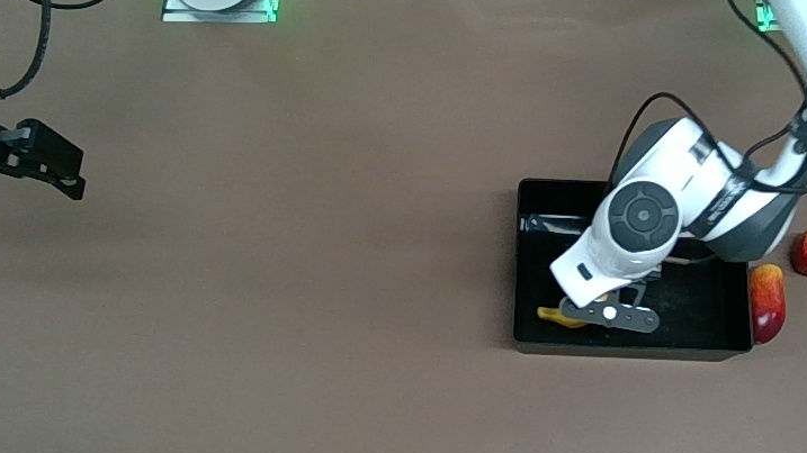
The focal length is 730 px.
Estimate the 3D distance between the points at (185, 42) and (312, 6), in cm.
22.2
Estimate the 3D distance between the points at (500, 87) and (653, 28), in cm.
28.6
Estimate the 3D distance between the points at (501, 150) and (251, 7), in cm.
52.3
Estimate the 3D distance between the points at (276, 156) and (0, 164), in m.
0.59
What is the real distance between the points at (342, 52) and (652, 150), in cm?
69.1
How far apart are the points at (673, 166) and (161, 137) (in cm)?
86.6
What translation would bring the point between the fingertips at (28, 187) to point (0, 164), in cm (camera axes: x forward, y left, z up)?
-7.9, -2.9, 0.9
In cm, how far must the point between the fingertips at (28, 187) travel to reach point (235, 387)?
44.9
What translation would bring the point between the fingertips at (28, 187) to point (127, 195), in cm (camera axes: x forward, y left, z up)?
47.3, 15.6, 4.2
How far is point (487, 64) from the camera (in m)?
1.22
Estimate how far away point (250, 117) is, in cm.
119.6
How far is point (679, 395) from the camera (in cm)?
105.3
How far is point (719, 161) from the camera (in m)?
0.75
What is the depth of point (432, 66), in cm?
123.0
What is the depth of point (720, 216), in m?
0.75
